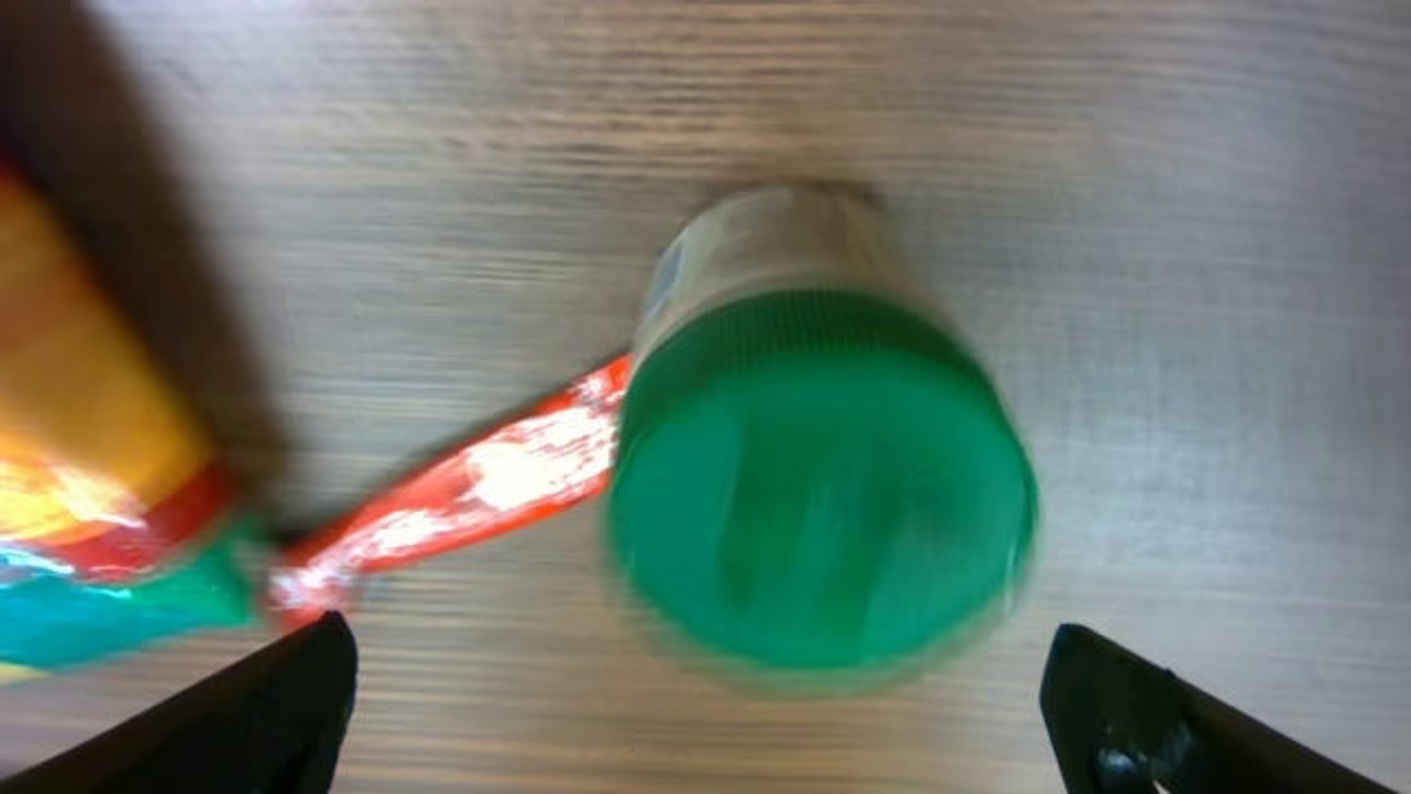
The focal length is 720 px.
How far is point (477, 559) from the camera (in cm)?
23.0
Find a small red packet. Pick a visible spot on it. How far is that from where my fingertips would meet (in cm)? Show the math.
Where the fingertips would meet: pixel (697, 657), depth ≈ 9.5 cm
Small red packet: pixel (532, 466), depth ≈ 20.5 cm
Ahead = object depth − fingertip depth = 20.5 − 9.5 = 11.0 cm
Right of the fingertips ≈ -4.7 cm
Down from the fingertips ≈ -1.4 cm
Total distance = √(ahead² + right² + down²) = √(11.0² + (-4.7)² + (-1.4)²) = 12.0 cm
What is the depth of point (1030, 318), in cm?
18.0
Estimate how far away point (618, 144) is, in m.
0.162
